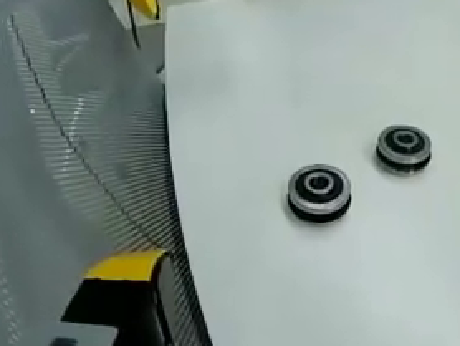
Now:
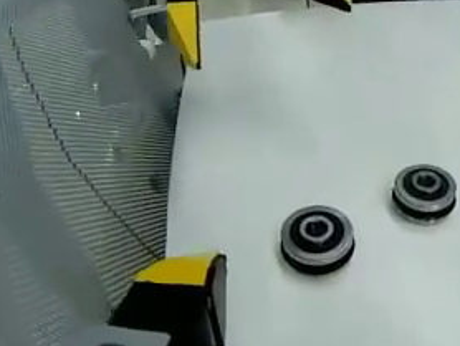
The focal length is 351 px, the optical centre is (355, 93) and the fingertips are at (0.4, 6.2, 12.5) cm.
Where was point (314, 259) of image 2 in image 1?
[318, 208]
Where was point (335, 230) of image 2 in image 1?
[335, 184]
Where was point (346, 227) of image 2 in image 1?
[344, 181]
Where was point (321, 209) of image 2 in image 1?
[321, 167]
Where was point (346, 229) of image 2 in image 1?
[344, 182]
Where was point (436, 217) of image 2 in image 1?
[414, 169]
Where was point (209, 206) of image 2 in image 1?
[211, 170]
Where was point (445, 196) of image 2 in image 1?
[422, 150]
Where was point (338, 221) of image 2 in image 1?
[337, 176]
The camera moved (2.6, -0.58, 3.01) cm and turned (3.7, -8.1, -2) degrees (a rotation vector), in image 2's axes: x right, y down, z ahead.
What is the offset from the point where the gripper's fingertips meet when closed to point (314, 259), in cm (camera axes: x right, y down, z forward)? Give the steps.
Match in image 1: (318, 208)
Lens distortion: large, but it mostly cancels out here
With the camera's turn undone = (318, 208) rotated by (-3.7, 8.1, 2) degrees = (363, 232)
Shift in x = 363 - 314 = 49 px
Pixels from centre = 363 - 355 = 8 px
Depth = (focal length · move right - pixels from centre · move ahead) / shift = (351 · 2.6 - 8 · 3.01) / 49 = (912.6 - 24.08) / 49 = 888.52 / 49 = 18.1 cm
Right of the camera ≈ -2.3 cm
Down from the camera ≈ 9.3 cm
Offset = (right, down, depth) - fingertips = (-2.3, 9.3, 18.1) - (0.4, 6.2, 12.5) = (-2.7, 3.1, 5.6) cm
Is that point where the fingertips would close? no
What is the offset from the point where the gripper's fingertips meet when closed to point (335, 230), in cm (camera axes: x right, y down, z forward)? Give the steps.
Match in image 1: (335, 184)
Lens distortion: small
With the camera's turn undone = (335, 184) rotated by (-3.7, 8.1, 2) degrees = (381, 209)
Shift in x = 381 - 335 = 46 px
Pixels from centre = 381 - 355 = 26 px
Depth = (focal length · move right - pixels from centre · move ahead) / shift = (351 · 2.6 - 26 · 3.01) / 46 = (912.6 - 78.26) / 46 = 834.34 / 46 = 18.1 cm
Right of the camera ≈ -1.1 cm
Down from the camera ≈ 7.5 cm
Offset = (right, down, depth) - fingertips = (-1.1, 7.5, 18.1) - (0.4, 6.2, 12.5) = (-1.5, 1.3, 5.6) cm
Is that point where the fingertips would close? no
